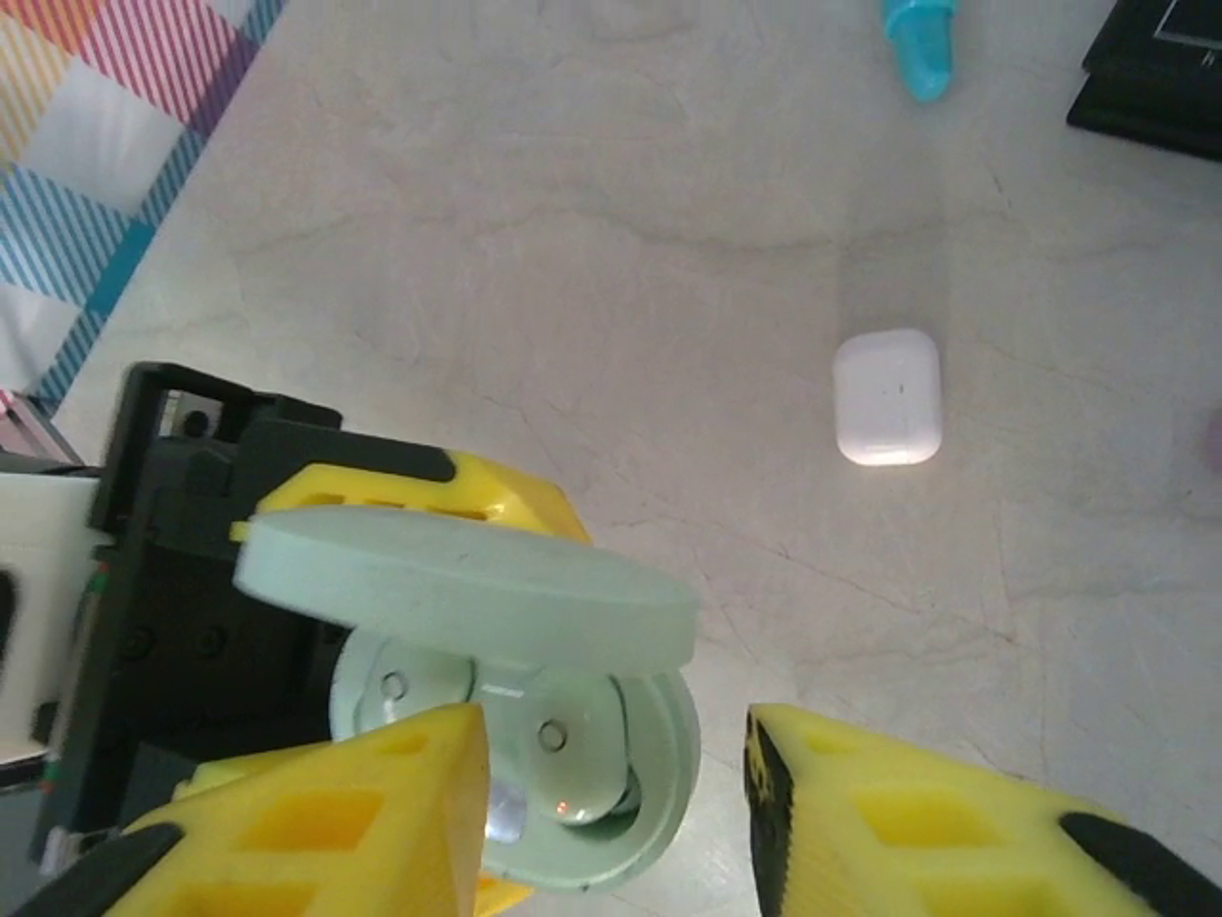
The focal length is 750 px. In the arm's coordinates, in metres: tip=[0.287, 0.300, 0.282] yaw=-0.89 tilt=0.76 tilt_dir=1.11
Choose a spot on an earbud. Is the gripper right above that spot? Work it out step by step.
Earbud: at (575, 744)
Where the gripper would land: (637, 735)
Offset right in the picture: about -0.008 m
Offset up in the picture: about -0.002 m
Picture right, in the arm's axes = (cos(yaw), sin(yaw)) = (cos(-0.89), sin(-0.89)) = (0.629, -0.777)
Picture up, in the arm's axes = (-sin(yaw), cos(yaw)) = (0.777, 0.629)
Move = offset right * picture right + offset up * picture up = -0.008 * (0.629, -0.777) + (-0.002) * (0.777, 0.629) = (-0.007, 0.005) m
New position = tip + move = (0.287, 0.300) + (-0.007, 0.005) = (0.280, 0.305) m
Length of the move = sqrt((-0.007)^2 + 0.005^2) = 0.009 m
Lined up (within 0.02 m)? 0.009 < 0.02, so yes
